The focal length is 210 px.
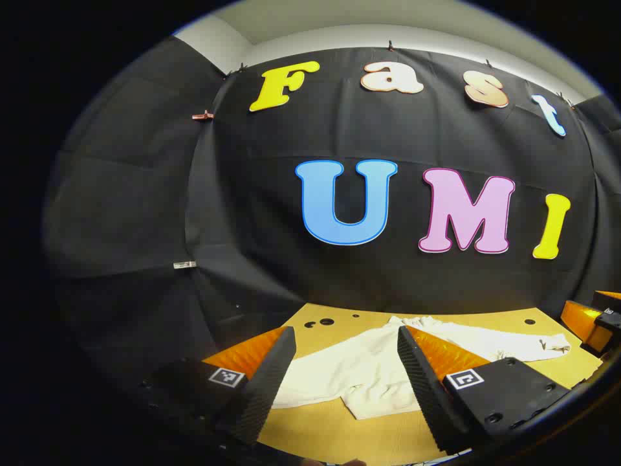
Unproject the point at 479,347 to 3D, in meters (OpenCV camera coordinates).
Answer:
(0.461, 0.382, 0.354)

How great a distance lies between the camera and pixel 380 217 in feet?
2.043

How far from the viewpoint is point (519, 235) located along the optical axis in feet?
1.427

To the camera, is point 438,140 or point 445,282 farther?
point 445,282

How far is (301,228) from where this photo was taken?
2.419ft

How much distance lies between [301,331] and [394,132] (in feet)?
2.655

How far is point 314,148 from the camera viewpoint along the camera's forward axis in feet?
2.158

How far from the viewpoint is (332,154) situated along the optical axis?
641 mm

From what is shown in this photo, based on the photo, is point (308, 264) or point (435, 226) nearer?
point (435, 226)

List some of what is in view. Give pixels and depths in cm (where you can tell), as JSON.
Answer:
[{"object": "wooden table", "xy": [330, 433]}, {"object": "white long-sleeved garment", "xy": [356, 372], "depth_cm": 39.7}]

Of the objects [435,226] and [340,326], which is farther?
[340,326]

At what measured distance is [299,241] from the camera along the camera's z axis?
0.759 meters

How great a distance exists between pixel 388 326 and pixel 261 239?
23.29 inches

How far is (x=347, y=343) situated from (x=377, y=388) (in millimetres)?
217

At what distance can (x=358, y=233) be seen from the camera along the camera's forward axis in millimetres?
660

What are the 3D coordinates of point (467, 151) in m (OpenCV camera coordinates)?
(0.489, -0.312, 0.478)

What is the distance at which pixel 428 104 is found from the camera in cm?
49.9

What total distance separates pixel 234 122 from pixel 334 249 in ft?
2.452
